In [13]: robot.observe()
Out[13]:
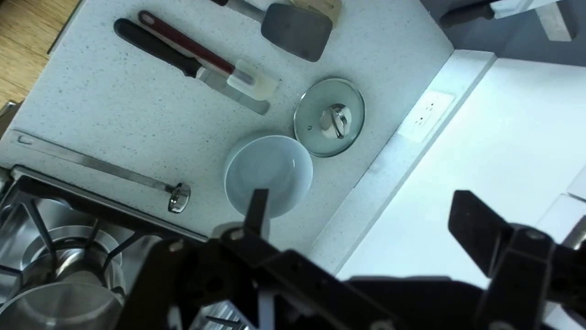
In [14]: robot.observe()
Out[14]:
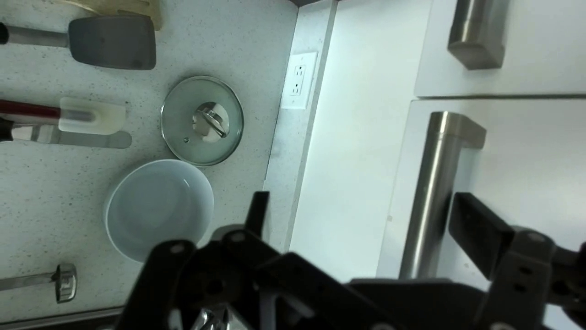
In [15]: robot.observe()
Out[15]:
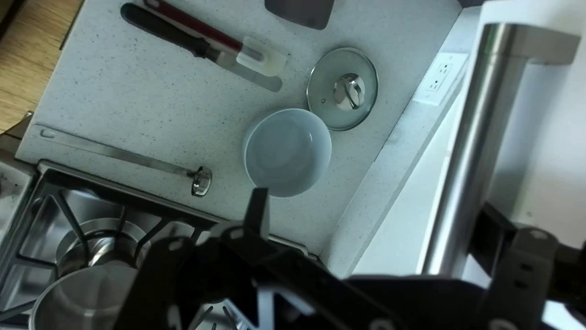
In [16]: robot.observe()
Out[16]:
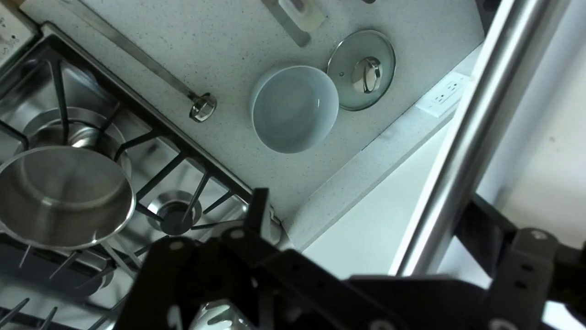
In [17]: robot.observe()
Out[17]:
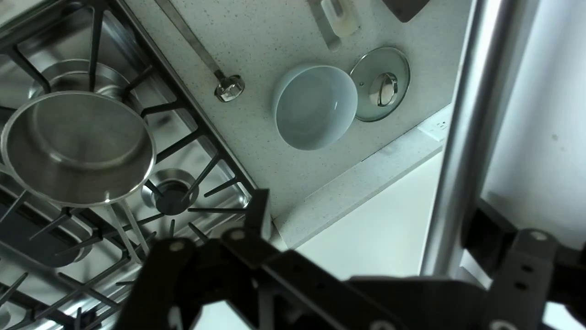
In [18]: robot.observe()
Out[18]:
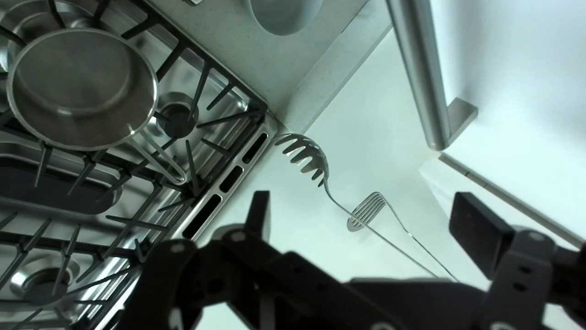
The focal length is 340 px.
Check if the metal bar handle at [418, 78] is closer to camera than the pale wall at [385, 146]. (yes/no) yes
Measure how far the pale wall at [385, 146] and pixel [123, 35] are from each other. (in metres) 0.517
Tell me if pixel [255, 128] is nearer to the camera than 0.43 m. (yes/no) no
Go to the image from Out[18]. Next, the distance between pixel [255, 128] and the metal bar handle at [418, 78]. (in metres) 0.645
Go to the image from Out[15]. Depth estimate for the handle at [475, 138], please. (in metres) 0.124
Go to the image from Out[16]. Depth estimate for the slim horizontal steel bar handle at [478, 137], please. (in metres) 0.125
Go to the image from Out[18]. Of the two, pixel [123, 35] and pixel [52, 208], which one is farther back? pixel [52, 208]
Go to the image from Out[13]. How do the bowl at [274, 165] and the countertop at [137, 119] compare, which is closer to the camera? countertop
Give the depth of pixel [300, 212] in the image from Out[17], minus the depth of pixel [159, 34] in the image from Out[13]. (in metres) 0.292
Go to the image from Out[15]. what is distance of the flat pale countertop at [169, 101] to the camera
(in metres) 0.575
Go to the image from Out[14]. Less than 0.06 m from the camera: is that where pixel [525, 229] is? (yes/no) no
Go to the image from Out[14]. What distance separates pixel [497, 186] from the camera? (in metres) 0.176
